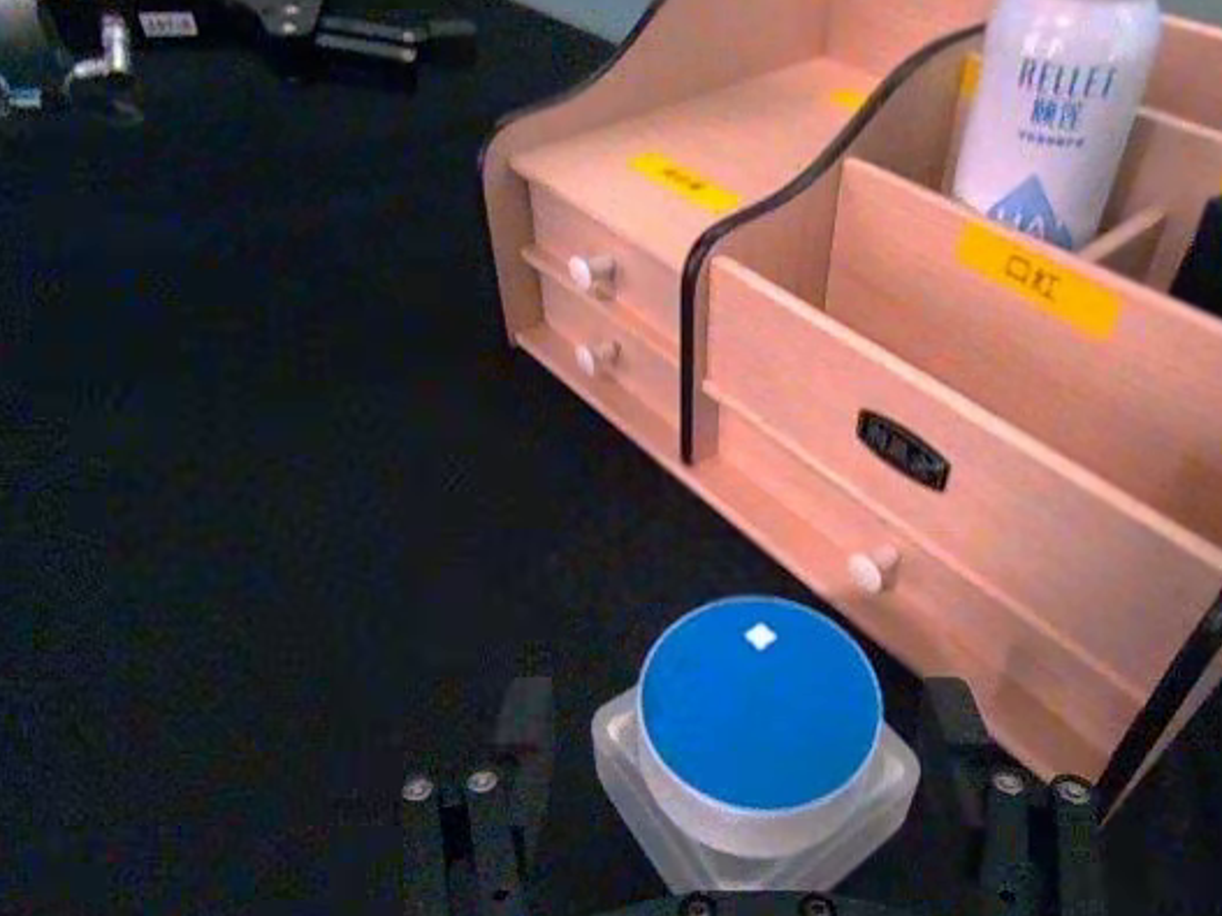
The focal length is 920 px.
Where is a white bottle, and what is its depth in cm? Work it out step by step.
Location: (1074, 28)
Endpoints: (994, 16), (1151, 64)
Apparent size = √((1151 − 994)² + (64 − 16)²) = 164 px
Physical size ≈ 4.2 cm
Depth = focal length × physical size / apparent size = 920 × 4.2 / 164 = 23.6 cm
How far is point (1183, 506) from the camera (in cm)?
24.8
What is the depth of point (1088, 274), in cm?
24.1
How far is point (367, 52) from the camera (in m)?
0.337
